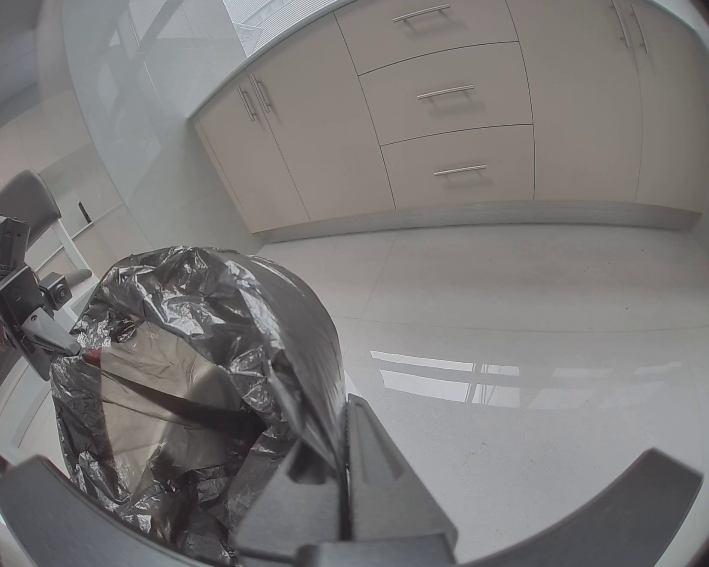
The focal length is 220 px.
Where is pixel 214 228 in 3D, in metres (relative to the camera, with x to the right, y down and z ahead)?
(-0.664, -0.262, 0.929)

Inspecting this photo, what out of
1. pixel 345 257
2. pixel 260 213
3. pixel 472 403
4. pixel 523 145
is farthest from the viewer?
pixel 260 213

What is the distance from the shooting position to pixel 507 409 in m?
0.299

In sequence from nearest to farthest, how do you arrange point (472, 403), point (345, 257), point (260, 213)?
point (472, 403)
point (345, 257)
point (260, 213)

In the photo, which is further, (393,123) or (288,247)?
(288,247)

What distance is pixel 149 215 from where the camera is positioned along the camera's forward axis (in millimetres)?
654

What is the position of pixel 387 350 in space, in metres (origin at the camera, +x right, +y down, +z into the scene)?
(0.073, 0.144, 0.468)

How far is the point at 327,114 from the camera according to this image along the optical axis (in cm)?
60.2

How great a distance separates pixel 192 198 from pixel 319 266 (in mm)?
670

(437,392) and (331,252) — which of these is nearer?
(437,392)

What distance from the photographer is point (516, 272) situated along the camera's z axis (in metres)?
0.513

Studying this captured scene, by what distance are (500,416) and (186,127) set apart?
55.85 inches

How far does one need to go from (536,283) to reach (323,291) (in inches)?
23.63

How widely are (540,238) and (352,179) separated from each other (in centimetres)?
65.4

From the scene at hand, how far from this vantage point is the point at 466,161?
1.851 ft

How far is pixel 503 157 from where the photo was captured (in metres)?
0.513

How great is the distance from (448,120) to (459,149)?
86 mm

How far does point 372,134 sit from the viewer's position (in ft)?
1.993

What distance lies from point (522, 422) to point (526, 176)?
62.3 centimetres

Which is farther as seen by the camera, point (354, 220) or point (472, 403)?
point (354, 220)

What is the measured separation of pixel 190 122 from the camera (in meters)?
0.722

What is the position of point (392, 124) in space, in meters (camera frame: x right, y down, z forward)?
(0.117, -0.466, 0.567)

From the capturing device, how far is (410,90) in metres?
0.485
